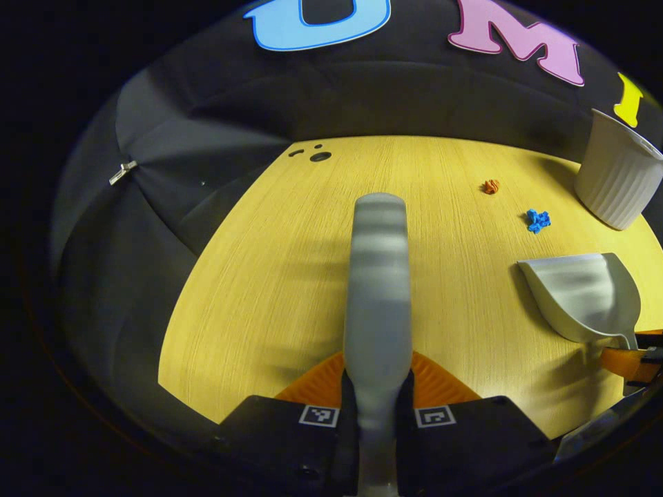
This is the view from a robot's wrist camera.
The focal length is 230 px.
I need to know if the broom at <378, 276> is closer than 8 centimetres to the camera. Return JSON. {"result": false}
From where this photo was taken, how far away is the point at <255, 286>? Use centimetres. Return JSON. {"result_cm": 28.1}
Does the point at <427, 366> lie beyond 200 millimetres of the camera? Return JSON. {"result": false}
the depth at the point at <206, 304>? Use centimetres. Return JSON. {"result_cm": 27.9}
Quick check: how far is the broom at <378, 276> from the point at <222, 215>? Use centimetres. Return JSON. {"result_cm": 59.6}
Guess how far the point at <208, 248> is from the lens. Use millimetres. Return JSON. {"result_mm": 360}
